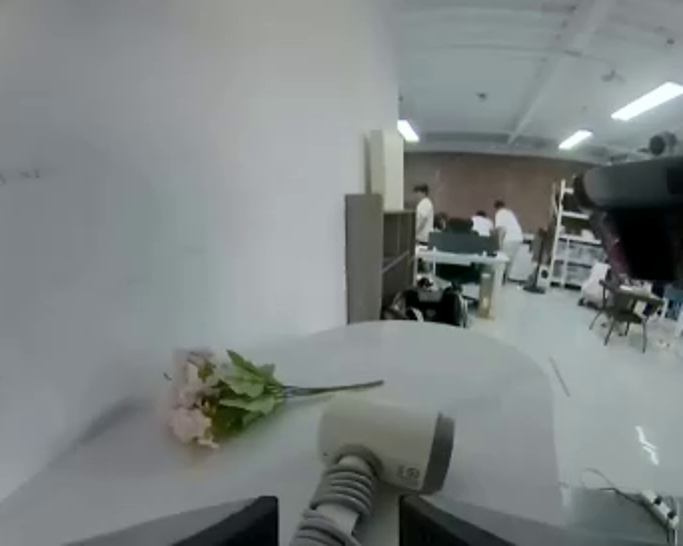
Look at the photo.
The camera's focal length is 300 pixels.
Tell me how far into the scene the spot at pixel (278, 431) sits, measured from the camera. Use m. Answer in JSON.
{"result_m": 0.31}
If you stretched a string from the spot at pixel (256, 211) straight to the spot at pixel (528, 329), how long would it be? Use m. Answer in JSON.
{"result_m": 3.78}
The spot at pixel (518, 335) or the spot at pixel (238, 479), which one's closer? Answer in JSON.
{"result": "spot at pixel (238, 479)"}
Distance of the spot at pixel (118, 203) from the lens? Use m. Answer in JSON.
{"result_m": 0.36}
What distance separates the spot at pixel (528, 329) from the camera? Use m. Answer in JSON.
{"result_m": 3.38}
